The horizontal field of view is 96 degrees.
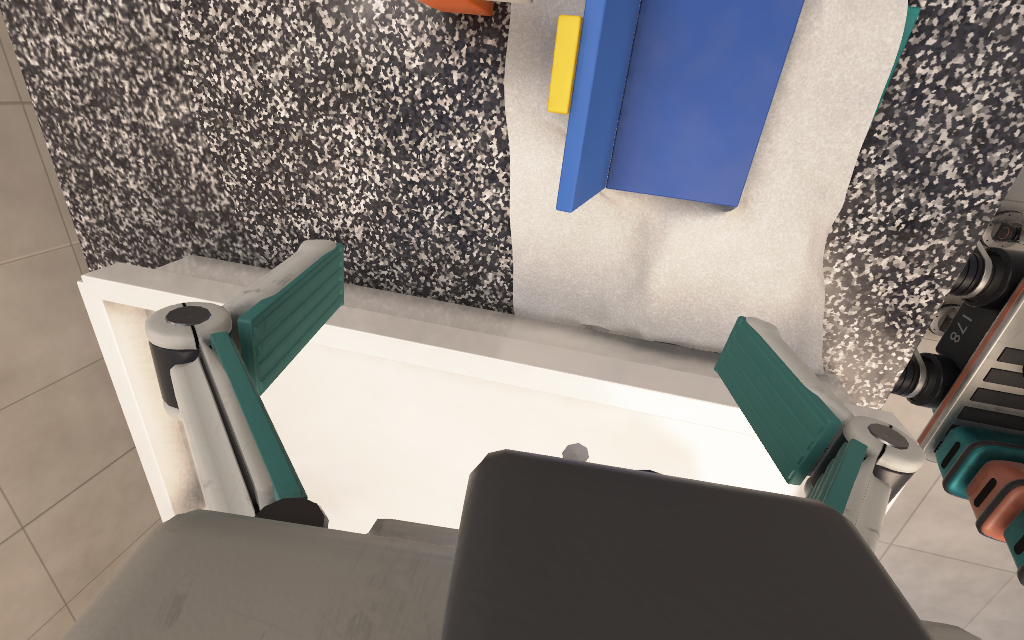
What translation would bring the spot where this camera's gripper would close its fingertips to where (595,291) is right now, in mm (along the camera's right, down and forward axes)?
(95, -31, 408)

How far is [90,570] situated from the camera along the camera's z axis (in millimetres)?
1264

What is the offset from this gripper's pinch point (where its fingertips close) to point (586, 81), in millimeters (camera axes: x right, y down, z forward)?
(42, -162, 148)

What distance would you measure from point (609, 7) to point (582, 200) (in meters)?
0.134

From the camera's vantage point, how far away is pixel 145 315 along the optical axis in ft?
2.050

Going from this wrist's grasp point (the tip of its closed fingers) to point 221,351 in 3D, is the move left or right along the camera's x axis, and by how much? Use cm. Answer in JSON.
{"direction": "left", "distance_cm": 7.3}

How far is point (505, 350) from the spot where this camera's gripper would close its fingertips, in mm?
327

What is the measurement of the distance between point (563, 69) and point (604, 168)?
133 millimetres

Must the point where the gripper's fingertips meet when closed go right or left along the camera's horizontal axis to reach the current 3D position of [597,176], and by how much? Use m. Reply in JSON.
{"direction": "right", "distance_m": 0.068}

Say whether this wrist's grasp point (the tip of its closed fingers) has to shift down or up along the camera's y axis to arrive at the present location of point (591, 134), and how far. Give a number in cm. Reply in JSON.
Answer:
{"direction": "up", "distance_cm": 13.8}

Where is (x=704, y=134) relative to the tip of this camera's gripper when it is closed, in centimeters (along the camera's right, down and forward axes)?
(17.0, -16.9, 25.9)

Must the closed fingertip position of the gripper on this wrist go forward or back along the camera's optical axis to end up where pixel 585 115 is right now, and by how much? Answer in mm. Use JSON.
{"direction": "forward", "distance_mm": 157}

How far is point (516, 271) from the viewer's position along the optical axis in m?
0.590

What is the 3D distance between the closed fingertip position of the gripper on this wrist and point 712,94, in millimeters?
359

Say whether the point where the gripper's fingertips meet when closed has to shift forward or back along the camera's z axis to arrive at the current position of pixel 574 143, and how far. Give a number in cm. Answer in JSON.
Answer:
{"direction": "forward", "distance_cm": 16.7}

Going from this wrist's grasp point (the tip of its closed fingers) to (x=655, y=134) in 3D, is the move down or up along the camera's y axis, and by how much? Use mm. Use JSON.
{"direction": "up", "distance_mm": 173}

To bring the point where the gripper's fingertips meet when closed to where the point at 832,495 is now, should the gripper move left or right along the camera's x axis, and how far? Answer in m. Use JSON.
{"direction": "right", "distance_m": 0.056}

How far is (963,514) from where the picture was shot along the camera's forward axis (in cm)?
155.4

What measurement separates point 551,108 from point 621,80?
4.60 inches

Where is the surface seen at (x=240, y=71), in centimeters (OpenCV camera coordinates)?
(-32.9, -30.1, 55.8)
